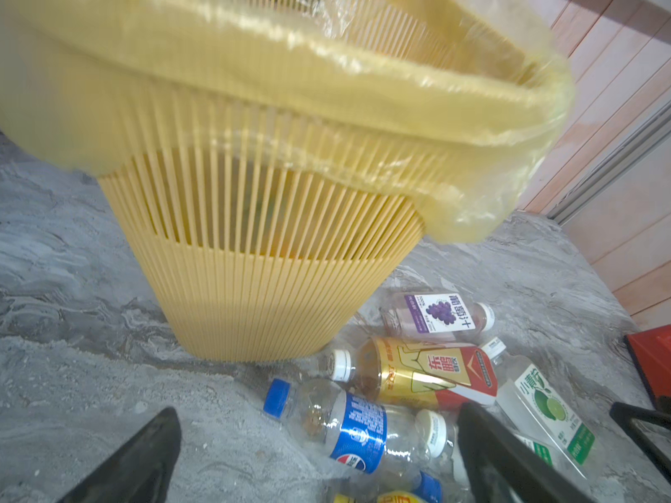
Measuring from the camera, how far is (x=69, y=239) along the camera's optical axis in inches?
12.96

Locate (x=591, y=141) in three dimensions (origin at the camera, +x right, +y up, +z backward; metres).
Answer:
(0.543, 0.220, -0.645)

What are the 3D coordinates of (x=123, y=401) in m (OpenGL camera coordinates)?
(-0.202, -0.133, -0.253)

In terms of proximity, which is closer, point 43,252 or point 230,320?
point 230,320

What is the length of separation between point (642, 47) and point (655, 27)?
0.025 m

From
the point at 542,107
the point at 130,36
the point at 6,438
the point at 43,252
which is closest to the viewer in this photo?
the point at 130,36

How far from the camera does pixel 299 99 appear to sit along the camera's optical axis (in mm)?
86

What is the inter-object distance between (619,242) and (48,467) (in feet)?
3.287

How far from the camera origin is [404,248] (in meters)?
0.188

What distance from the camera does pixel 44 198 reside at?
1.150 ft

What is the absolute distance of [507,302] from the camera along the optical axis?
19.97 inches

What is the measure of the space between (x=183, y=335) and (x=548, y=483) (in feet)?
0.876

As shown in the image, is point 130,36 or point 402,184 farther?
point 402,184

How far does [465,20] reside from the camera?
210 mm

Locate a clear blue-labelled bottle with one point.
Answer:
(355,435)

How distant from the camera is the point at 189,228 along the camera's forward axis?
0.137 meters

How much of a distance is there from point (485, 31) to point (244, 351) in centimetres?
31.1

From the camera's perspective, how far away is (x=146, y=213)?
132mm
